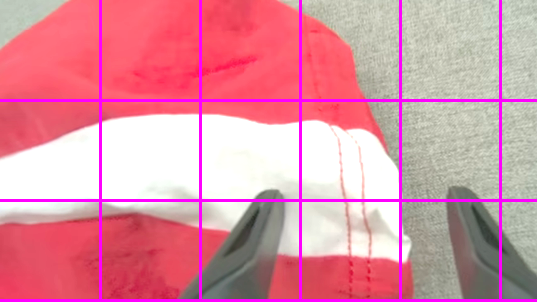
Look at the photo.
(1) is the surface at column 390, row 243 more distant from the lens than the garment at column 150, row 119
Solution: No
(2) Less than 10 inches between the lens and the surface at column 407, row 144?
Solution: Yes
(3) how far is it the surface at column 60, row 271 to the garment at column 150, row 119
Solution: approx 2.3 inches
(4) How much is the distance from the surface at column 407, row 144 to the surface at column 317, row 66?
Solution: About 1.8 inches, straight-line.
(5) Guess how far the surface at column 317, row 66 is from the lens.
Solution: It's about 5.1 inches away.
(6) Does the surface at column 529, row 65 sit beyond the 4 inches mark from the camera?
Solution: Yes
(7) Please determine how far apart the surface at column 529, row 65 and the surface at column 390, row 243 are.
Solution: Straight line: 3.8 inches.
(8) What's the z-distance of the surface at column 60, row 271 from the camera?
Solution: It's about 5.4 inches away.
